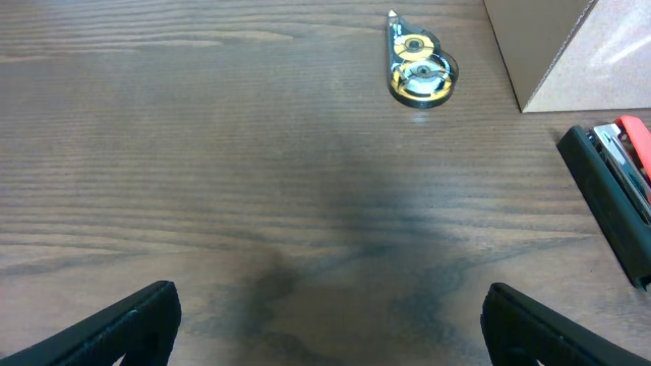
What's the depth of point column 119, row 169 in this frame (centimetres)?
22.3 centimetres.
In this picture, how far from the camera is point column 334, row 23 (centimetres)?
It's about 27.7 centimetres away.
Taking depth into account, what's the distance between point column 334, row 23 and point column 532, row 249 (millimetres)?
They're about 224 millimetres apart.
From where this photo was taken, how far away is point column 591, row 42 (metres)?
Estimated at 0.166 metres.
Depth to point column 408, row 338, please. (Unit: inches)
It's 6.3 inches away.
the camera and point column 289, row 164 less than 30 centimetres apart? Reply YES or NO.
YES.
